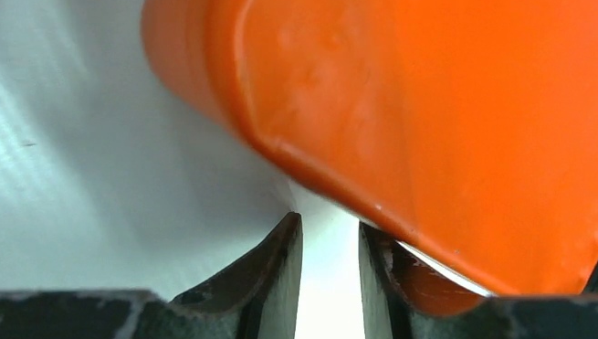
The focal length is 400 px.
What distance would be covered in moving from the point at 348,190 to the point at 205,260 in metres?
0.067

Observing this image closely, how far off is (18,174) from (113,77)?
3.4cm

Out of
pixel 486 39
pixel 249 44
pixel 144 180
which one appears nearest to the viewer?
pixel 249 44

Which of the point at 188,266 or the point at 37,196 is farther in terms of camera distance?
the point at 188,266

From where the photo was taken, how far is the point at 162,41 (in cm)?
10.1

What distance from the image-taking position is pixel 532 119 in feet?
0.372

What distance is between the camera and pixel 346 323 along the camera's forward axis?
7.25 inches

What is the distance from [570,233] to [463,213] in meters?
0.057

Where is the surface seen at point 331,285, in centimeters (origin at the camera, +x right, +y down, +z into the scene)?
(1.5, 5.1, 17.2)

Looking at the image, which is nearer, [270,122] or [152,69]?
[270,122]

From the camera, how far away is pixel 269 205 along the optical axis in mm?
144

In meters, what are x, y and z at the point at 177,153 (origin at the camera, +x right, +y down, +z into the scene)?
(-0.037, -0.005, 0.123)

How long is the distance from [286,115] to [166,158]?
5.3 cm

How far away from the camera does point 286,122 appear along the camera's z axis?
8.5cm

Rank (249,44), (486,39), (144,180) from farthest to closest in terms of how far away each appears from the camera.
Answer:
1. (144,180)
2. (486,39)
3. (249,44)

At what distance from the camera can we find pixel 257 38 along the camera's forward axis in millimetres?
79

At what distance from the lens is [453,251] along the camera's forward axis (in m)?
0.113

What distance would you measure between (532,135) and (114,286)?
0.450ft

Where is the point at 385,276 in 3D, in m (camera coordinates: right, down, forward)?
(0.019, 0.023, 0.085)

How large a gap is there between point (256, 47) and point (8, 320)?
0.194 ft

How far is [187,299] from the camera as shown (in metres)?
0.074

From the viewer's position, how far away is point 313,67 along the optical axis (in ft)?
0.278
